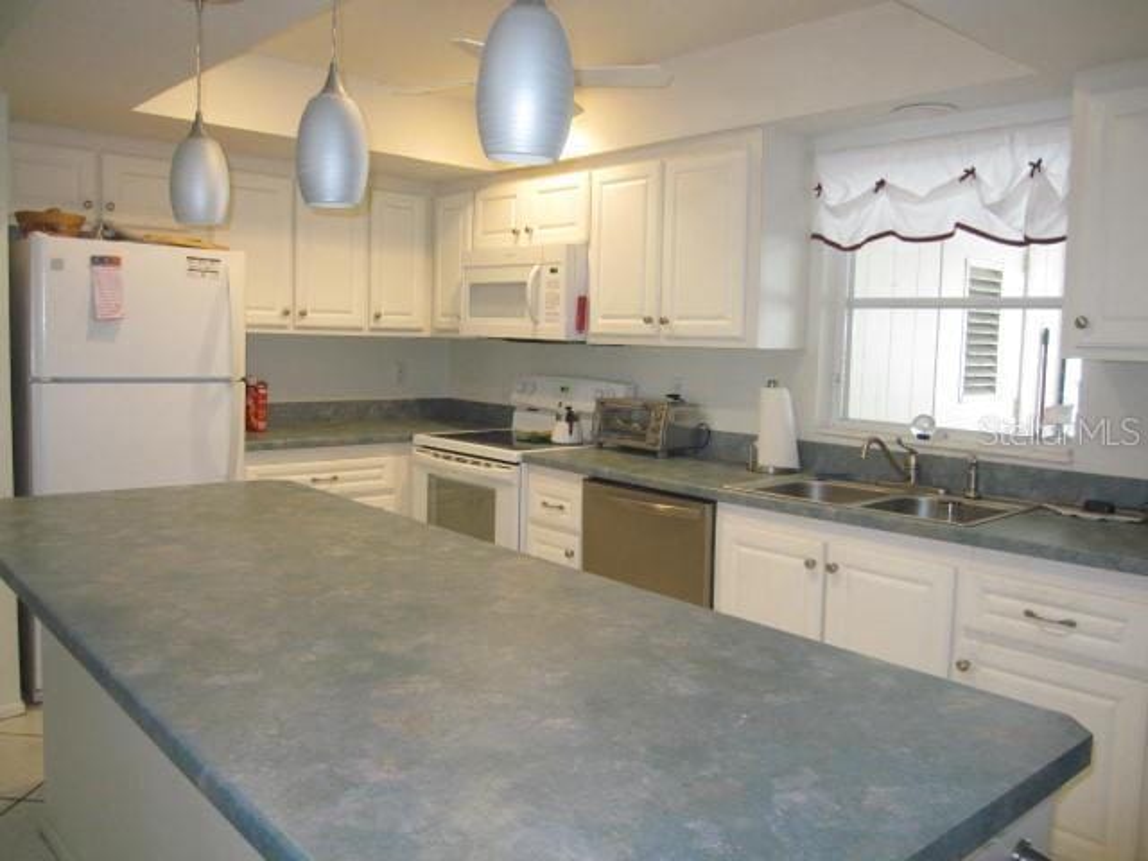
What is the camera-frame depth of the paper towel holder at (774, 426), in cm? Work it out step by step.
Opposite edges: (770, 379), (777, 472)
Real span parallel to the image plane ≈ 34.7 cm
Span in the image = √((777 - 770)² + (472 - 379)²) = 93 px
Focal length ≈ 960 px
Depth = focal length · real span / span in the image = 960 · 34.7 / 93 = 358.2 cm
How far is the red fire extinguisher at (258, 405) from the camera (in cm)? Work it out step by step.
Opposite edges: (257, 378), (257, 433)
Real span parallel to the image plane ≈ 24.8 cm
Span in the image = 433 - 378 = 55 px
Depth = focal length · real span / span in the image = 960 · 24.8 / 55 = 432.9 cm
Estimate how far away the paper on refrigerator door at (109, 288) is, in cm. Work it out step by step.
Opposite edges: (106, 255), (108, 321)
Real span parallel to the image plane ≈ 23.2 cm
Span in the image = √((108 - 106)² + (321 - 255)²) = 66 px
Depth = focal length · real span / span in the image = 960 · 23.2 / 66 = 337.5 cm
